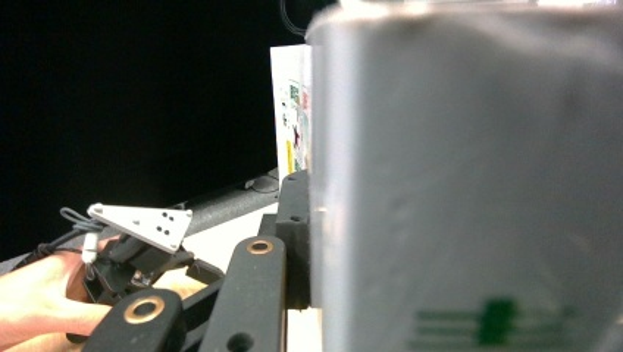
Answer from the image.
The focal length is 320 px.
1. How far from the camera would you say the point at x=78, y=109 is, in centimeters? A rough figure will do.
Roughly 105 centimeters from the viewpoint.
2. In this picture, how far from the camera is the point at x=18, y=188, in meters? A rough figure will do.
Estimated at 1.04 meters.
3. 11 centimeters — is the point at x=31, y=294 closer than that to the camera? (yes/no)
No.
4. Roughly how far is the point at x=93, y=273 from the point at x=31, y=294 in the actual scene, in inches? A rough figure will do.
roughly 2 inches
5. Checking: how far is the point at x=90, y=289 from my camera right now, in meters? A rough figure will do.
Its depth is about 0.26 meters.
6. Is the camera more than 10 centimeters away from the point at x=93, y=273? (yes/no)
Yes.
